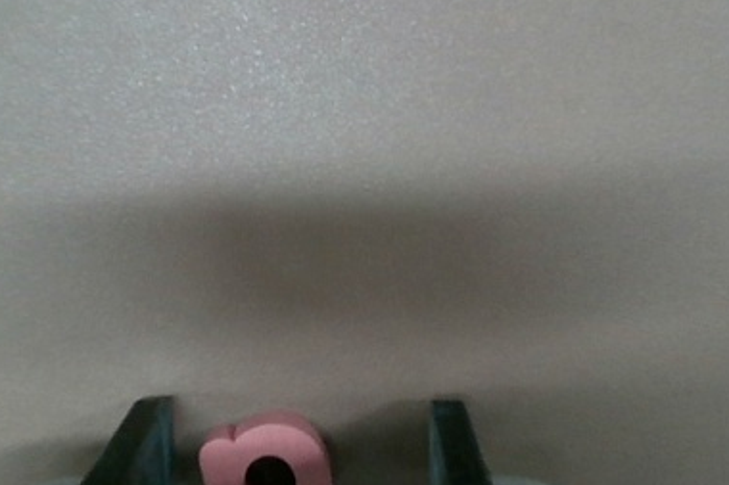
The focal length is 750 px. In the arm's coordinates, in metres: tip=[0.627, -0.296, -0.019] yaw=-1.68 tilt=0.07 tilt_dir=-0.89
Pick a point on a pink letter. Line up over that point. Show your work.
Pink letter: at (267, 474)
Spot straight below the gripper: (300, 436)
Gap right in the picture ~ -0.007 m
Gap up in the picture ~ -0.004 m
Picture right, in the arm's axes = (cos(yaw), sin(yaw)) = (cos(-1.68), sin(-1.68)) = (-0.109, -0.994)
Picture up, in the arm's axes = (-sin(yaw), cos(yaw)) = (0.994, -0.109)
Move = gap right * picture right + gap up * picture up = -0.007 * (-0.109, -0.994) + (-0.004) * (0.994, -0.109) = (-0.003, 0.007) m
Target = tip + move = (0.627, -0.296) + (-0.003, 0.007) = (0.624, -0.289) m
Distance to move = sqrt((-0.003)**2 + 0.007**2) = 0.008 m
Already lined up (within 0.02 m)? 0.008 < 0.02, so yes
